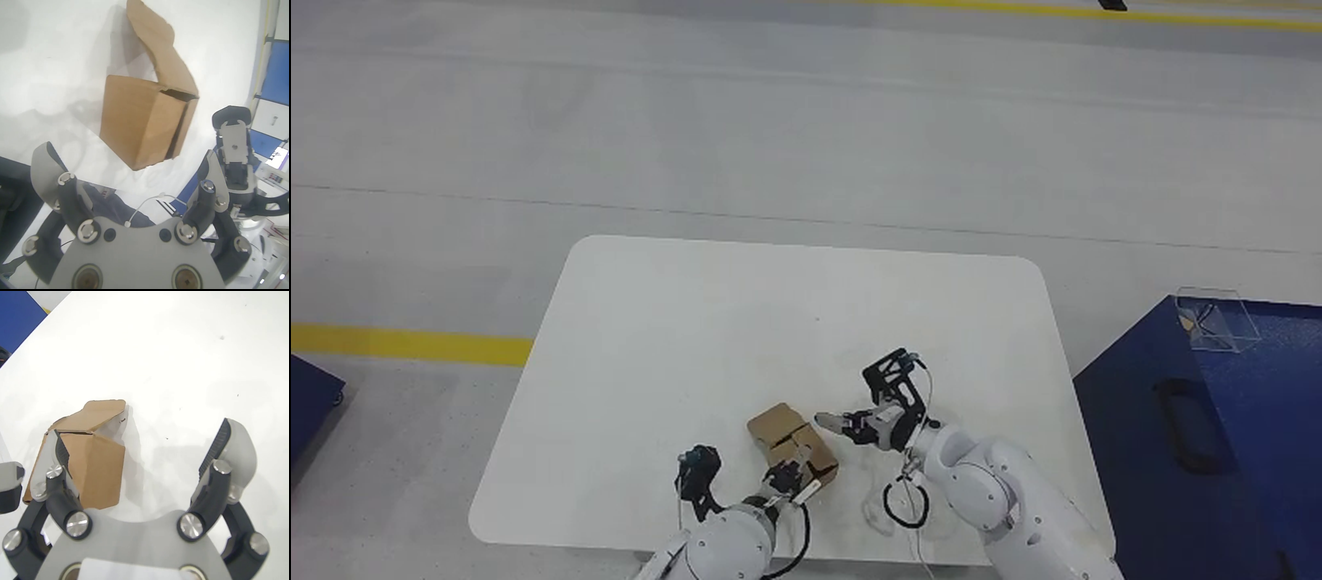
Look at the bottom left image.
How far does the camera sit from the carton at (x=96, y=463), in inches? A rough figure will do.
7

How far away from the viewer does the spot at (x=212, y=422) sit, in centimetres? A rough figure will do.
21

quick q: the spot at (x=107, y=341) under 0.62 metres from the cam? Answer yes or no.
Yes.

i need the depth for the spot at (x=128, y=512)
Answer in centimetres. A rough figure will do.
20

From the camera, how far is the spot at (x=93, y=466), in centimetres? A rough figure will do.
17

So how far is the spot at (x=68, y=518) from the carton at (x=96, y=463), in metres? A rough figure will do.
0.11

